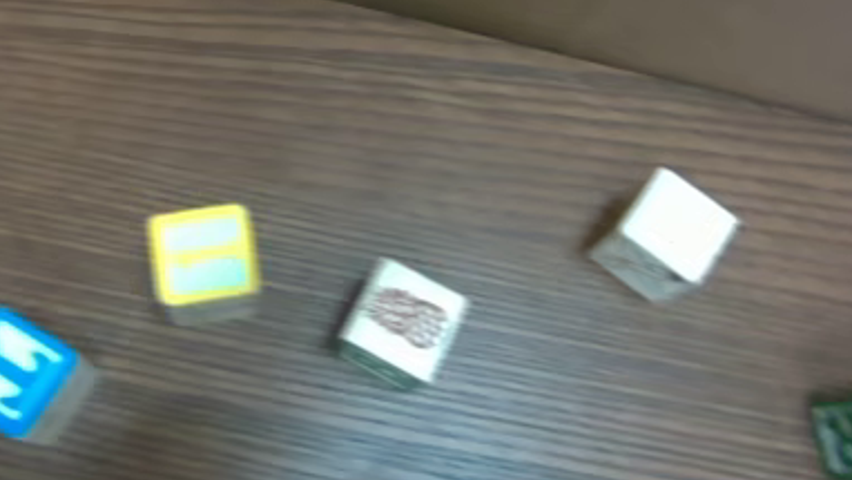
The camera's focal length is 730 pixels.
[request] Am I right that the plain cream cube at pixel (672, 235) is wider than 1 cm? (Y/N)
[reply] Y
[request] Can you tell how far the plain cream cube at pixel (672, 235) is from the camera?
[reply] approximately 24.5 cm
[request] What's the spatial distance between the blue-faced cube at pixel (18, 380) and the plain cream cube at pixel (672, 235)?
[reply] approximately 21.4 cm
